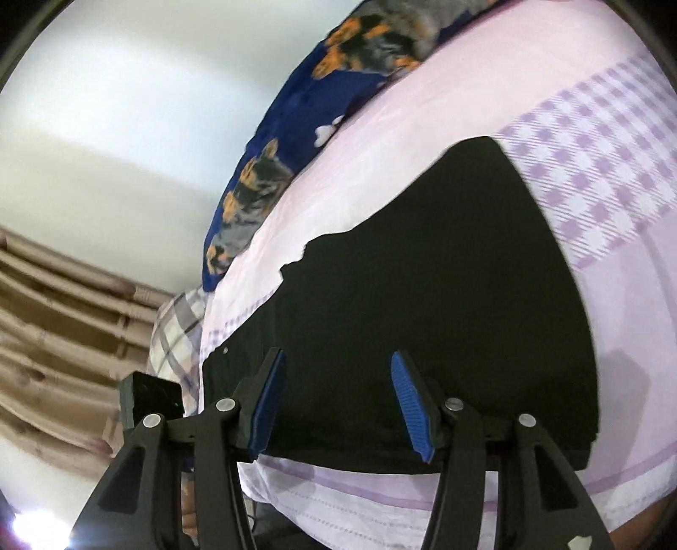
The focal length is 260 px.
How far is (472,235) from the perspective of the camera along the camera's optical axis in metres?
0.157

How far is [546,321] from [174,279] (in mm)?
1265

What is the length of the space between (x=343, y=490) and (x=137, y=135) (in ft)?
2.638

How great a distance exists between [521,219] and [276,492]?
37.0 cm

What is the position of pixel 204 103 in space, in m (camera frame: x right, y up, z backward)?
(-0.294, 0.410, -0.417)

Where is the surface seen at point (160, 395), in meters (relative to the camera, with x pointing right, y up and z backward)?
(-0.198, -0.122, -0.228)

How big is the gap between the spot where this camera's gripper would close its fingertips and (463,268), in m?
0.100

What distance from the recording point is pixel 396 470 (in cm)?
14.2

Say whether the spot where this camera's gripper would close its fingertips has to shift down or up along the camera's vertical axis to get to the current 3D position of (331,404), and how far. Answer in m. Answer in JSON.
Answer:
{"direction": "down", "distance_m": 0.061}

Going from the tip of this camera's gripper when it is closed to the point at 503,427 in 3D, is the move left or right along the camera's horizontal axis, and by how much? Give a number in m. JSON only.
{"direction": "right", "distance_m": 0.053}

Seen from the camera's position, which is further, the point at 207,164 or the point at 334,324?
the point at 207,164

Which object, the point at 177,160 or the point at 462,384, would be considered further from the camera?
the point at 177,160

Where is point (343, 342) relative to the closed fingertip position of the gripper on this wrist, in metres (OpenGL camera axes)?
(0.005, -0.010, -0.089)

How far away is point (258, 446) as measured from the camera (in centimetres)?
6.8

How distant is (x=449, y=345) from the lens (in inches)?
5.88

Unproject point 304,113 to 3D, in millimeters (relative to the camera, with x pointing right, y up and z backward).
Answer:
(-52, 282, -352)

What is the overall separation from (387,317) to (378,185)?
15.9 centimetres

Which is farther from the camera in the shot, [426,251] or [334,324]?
[334,324]

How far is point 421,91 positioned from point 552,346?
1.081 feet

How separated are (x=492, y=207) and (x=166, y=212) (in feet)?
2.852

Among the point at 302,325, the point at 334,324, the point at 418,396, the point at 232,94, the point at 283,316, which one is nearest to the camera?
the point at 418,396

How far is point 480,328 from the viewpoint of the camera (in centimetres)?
13.7

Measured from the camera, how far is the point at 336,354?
0.722 feet

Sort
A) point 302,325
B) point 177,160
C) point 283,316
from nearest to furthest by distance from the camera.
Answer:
point 302,325, point 283,316, point 177,160

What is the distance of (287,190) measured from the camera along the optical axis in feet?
1.611

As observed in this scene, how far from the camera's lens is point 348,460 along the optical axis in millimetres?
173

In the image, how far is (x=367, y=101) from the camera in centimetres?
35.0
